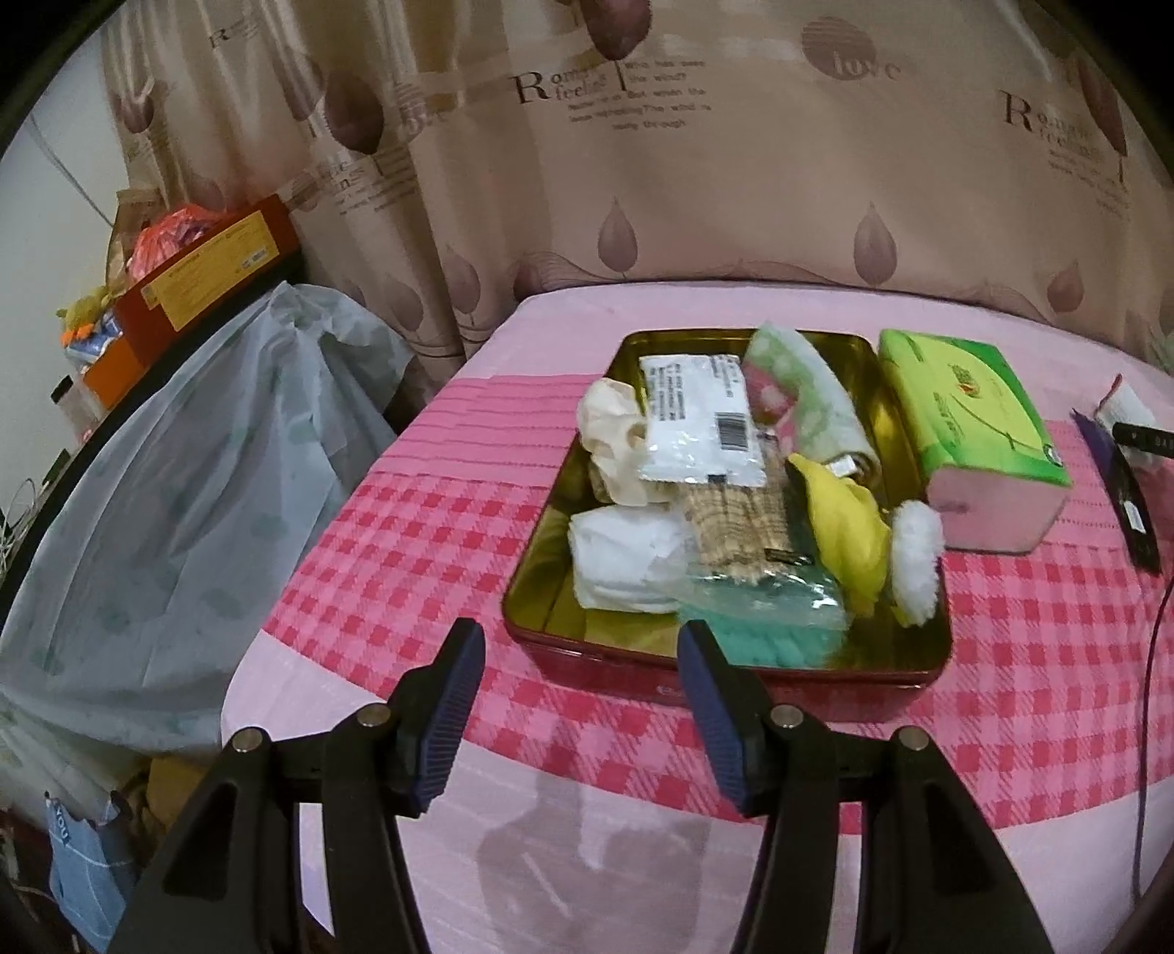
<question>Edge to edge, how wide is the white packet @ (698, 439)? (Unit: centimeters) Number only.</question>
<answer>5.1</answer>
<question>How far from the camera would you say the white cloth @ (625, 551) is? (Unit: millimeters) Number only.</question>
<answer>199</answer>
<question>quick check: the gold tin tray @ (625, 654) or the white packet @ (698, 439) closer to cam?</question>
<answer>gold tin tray</answer>
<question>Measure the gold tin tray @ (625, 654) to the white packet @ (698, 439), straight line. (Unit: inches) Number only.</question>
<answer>4.0</answer>
